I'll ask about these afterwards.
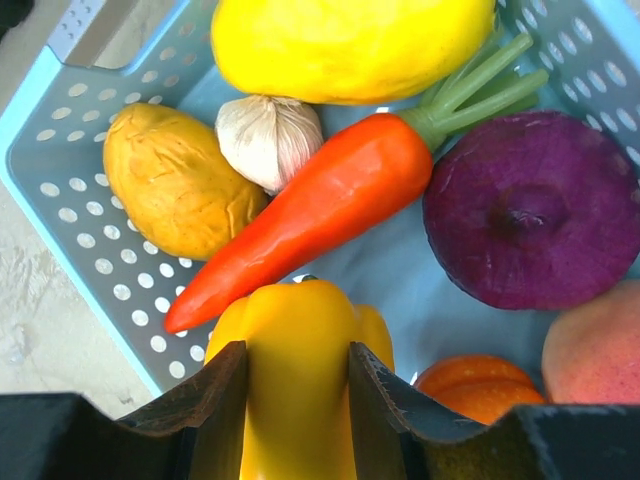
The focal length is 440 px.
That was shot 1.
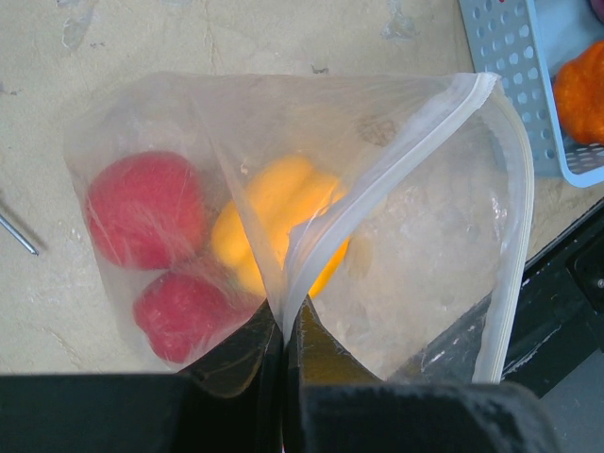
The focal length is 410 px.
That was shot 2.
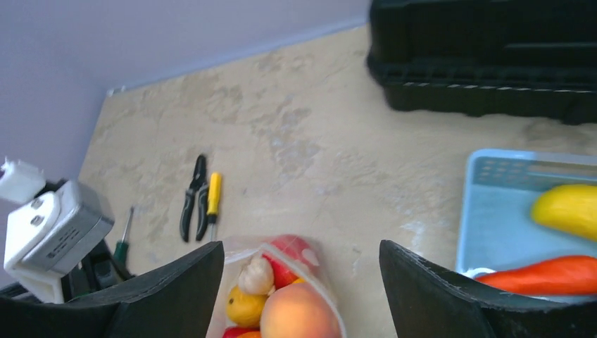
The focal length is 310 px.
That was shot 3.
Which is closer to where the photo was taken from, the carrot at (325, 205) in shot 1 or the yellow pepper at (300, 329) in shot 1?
the yellow pepper
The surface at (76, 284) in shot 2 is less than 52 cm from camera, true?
yes
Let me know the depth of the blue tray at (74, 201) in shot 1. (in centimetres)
20.1 cm
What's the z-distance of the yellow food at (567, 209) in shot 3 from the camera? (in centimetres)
33.8 cm
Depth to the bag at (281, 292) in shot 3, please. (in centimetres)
29.5 cm
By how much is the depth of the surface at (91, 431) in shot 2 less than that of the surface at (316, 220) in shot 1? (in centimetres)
14.5 cm
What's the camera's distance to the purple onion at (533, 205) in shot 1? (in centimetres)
14.5 cm
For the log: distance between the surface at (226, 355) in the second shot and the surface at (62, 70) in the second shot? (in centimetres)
28.9 cm
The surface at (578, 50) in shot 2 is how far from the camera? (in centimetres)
36.3 cm
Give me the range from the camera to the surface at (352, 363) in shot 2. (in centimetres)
8.0 cm
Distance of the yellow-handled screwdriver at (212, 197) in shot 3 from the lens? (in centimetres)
55.5 cm
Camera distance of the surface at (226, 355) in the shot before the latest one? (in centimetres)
8.4 cm
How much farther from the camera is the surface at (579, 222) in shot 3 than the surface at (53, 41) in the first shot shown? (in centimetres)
16.8 cm
